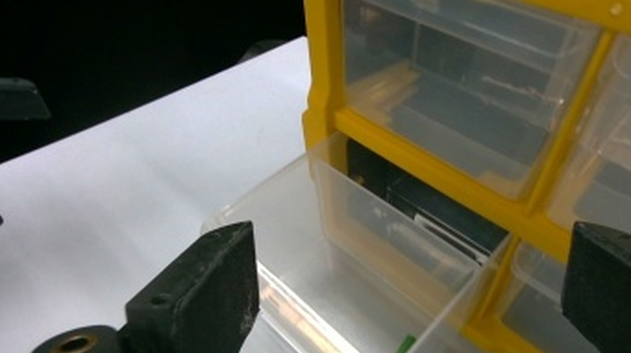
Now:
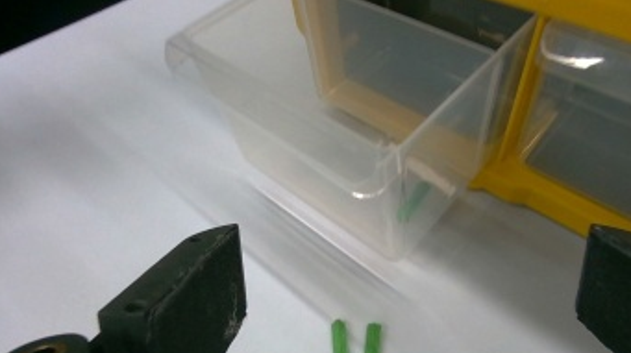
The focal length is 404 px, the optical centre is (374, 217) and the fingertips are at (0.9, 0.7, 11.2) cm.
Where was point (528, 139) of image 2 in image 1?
[503, 304]
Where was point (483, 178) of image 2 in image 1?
[466, 333]
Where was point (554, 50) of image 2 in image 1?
[524, 265]
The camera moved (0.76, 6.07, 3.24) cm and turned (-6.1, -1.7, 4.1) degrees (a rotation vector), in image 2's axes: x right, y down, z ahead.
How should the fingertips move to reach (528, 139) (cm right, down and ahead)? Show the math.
In image 1: (503, 304)
Lens distortion: small
With the camera's turn undone = (503, 304) rotated by (6.1, 1.7, -4.1) degrees = (519, 251)
Shift in y = 251 - 139 = 112 px
Pixels from centre = 251 - 217 = 34 px
Depth = (focal length * move down - pixels from centre * move ahead) / shift = (404 * 6.07 - 34 * 3.24) / 112 = (2452.28 - 110.16) / 112 = 2342.12 / 112 = 20.9 cm
Right of the camera = (x - centre x) * depth / focal length = (528 - 374) * 20.9 / 404 = 8.0 cm
Down from the camera = (y - centre y) * depth / focal length = (139 - 217) * 20.9 / 404 = -4.0 cm
From the fingertips = (right, down, depth) - fingertips = (8.0, -4.0, 20.9) - (0.9, 0.7, 11.2) = (7.1, -4.7, 9.7) cm
Is that point where the fingertips would close? no
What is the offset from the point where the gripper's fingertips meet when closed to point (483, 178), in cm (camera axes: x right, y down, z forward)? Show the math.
In image 1: (466, 333)
Lens distortion: small
With the camera's turn undone = (466, 333) rotated by (6.1, 1.7, -4.1) degrees = (483, 281)
Shift in y = 281 - 178 = 103 px
Pixels from centre = 281 - 217 = 64 px
Depth = (focal length * move down - pixels from centre * move ahead) / shift = (404 * 6.07 - 64 * 3.24) / 103 = (2452.28 - 207.36) / 103 = 2244.92 / 103 = 21.8 cm
Right of the camera = (x - centre x) * depth / focal length = (483 - 374) * 21.8 / 404 = 5.9 cm
Down from the camera = (y - centre y) * depth / focal length = (178 - 217) * 21.8 / 404 = -2.1 cm
From the fingertips = (right, down, depth) - fingertips = (5.9, -2.1, 21.8) - (0.9, 0.7, 11.2) = (5.0, -2.8, 10.6) cm
Is that point where the fingertips would close? no
